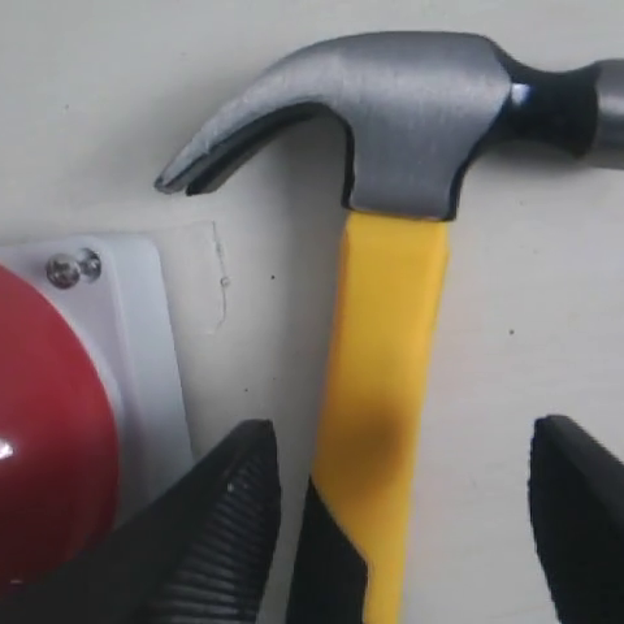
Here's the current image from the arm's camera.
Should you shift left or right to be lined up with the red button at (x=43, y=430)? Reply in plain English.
Compared with the jaws, the red button at (x=43, y=430) is off to the left.

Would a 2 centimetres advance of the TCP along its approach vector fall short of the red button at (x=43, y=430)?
no

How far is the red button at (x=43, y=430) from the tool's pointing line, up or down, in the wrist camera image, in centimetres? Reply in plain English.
The vertical component of the red button at (x=43, y=430)'s offset from the gripper axis, in the wrist image, is 0.3 centimetres up.

